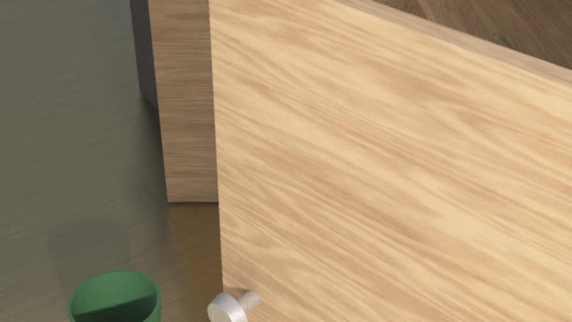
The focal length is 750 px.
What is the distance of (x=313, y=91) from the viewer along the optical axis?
347mm

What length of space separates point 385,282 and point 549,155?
0.402 ft

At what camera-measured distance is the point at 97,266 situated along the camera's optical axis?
2.572 ft

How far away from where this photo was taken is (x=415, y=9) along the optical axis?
736 millimetres

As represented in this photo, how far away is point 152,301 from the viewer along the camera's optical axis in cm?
61.5

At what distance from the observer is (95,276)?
2.003ft

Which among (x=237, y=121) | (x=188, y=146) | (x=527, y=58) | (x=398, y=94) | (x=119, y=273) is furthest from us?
(x=188, y=146)

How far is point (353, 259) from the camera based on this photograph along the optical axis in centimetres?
37.8

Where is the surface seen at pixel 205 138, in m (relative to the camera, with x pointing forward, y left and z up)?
(0.823, 0.088, 0.025)

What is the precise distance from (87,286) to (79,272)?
17.8 centimetres

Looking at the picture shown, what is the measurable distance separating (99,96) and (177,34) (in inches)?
14.34

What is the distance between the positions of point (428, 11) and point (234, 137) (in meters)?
0.32

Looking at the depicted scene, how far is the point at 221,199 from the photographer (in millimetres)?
441

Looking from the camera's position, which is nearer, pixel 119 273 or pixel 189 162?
pixel 119 273

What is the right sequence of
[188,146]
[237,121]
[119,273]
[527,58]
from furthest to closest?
[188,146], [119,273], [237,121], [527,58]

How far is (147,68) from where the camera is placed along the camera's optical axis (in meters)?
1.03

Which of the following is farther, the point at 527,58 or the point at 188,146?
the point at 188,146

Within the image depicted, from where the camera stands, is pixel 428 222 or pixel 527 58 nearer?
pixel 527 58

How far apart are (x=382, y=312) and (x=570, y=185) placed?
138 mm

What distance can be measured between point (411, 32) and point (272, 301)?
0.21m

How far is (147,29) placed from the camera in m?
0.99

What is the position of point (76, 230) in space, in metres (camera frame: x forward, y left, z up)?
(0.832, 0.234, -0.077)

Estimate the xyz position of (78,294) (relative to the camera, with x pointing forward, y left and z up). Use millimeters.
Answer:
(599, 167, -107)
